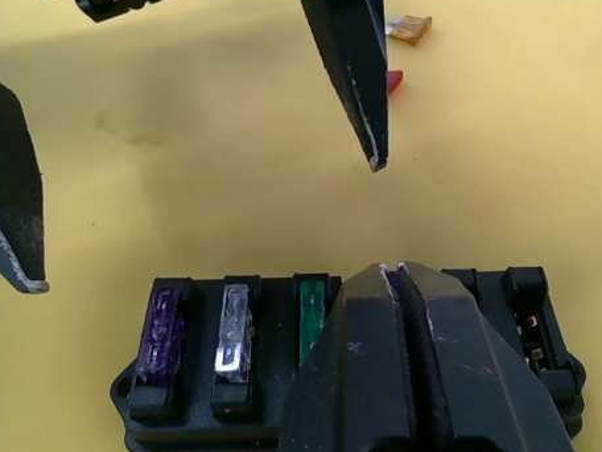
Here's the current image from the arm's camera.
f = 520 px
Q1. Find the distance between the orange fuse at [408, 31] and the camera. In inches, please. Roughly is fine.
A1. 9 in

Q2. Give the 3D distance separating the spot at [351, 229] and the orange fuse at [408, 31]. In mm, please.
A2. 109 mm

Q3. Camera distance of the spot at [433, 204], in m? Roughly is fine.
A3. 0.16 m

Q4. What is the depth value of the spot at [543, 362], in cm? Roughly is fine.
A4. 11 cm

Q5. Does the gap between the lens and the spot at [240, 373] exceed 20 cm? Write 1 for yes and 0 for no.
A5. 0

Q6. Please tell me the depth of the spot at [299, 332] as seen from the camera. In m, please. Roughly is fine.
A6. 0.11 m

